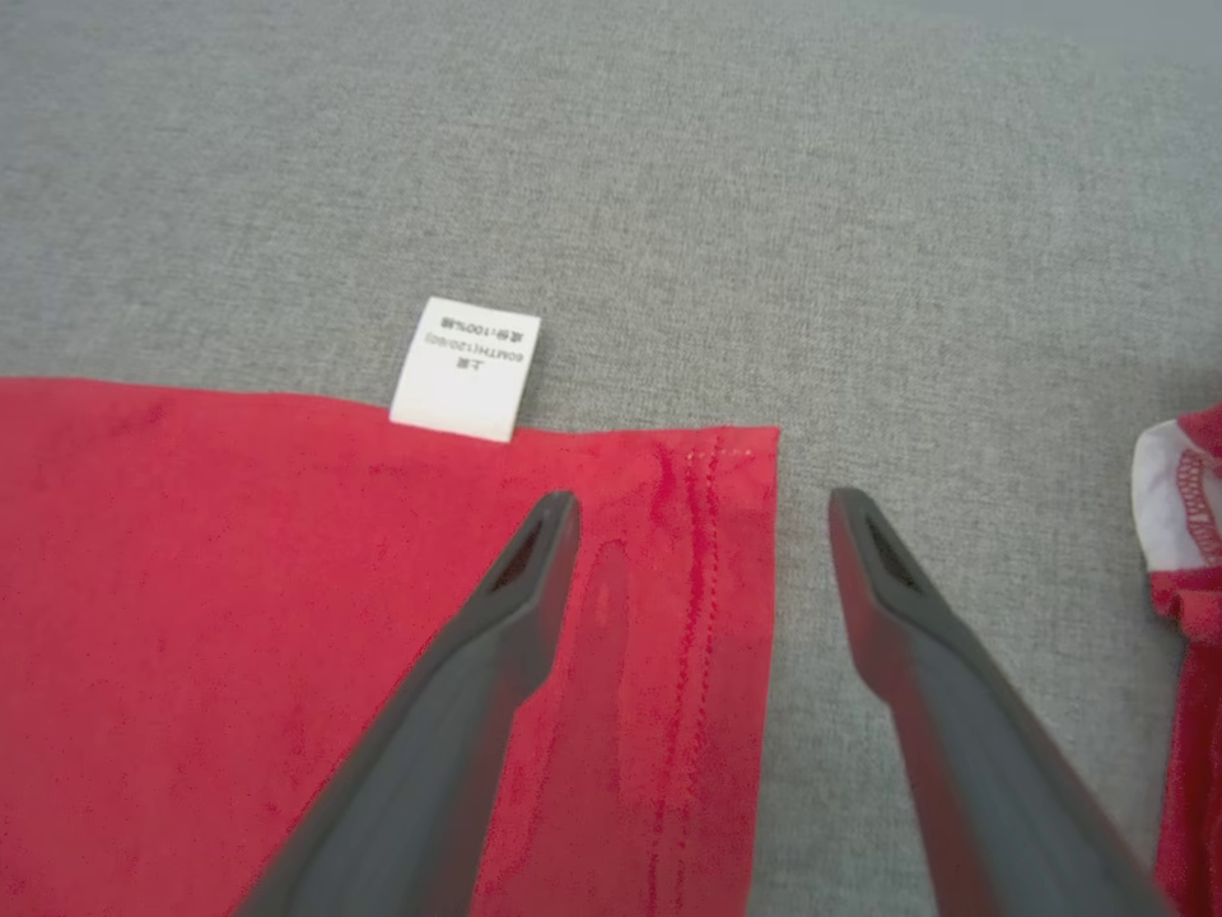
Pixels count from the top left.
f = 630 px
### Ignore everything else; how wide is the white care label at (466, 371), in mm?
29mm.

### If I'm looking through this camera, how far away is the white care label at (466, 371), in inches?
5.6in.

